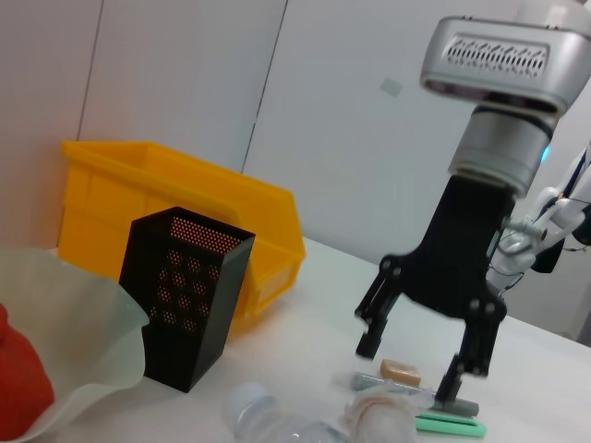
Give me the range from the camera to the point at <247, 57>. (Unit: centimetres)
The camera is 82.7 centimetres from the point at <247, 57>.
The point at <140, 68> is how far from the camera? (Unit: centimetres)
Roughly 61.2 centimetres.
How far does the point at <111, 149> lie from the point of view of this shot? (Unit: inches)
It's roughly 22.3 inches from the lens.
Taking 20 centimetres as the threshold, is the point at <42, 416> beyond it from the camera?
yes
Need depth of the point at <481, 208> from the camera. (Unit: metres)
Approximately 0.357 metres.
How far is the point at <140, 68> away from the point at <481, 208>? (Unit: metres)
Looks like 0.411 metres.
